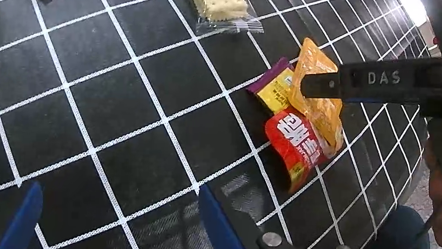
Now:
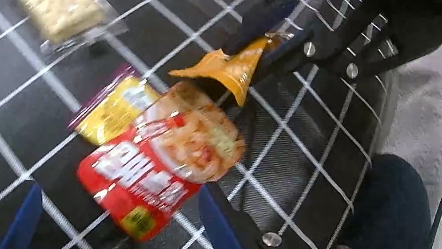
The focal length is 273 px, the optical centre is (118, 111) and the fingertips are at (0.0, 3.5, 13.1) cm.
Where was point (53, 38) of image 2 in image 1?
[209, 15]
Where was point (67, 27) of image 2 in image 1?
[221, 11]
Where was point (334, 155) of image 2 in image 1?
[374, 187]
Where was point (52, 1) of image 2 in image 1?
out of view
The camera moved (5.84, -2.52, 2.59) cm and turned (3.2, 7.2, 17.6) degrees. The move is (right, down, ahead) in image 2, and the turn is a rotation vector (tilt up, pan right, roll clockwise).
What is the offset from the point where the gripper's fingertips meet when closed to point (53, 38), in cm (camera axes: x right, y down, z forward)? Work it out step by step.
Match in image 1: (209, 15)
Lens distortion: too large to triangulate
Depth ≈ 15.6 cm
Right of the camera ≈ -3.9 cm
Down from the camera ≈ -4.4 cm
Offset = (right, down, depth) - fingertips = (-3.9, -4.4, 15.6) - (0.0, 3.5, 13.1) = (-3.9, -7.9, 2.5) cm
If I closed now, would that point be between the fingertips? no
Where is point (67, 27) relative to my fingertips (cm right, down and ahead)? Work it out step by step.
Match in image 1: (221, 11)
Lens distortion: too large to triangulate
Depth ≈ 15.7 cm
Right of the camera ≈ -3.1 cm
Down from the camera ≈ -5.1 cm
Offset = (right, down, depth) - fingertips = (-3.1, -5.1, 15.7) - (0.0, 3.5, 13.1) = (-3.1, -8.6, 2.6) cm
If I closed now, would that point be between the fingertips? no
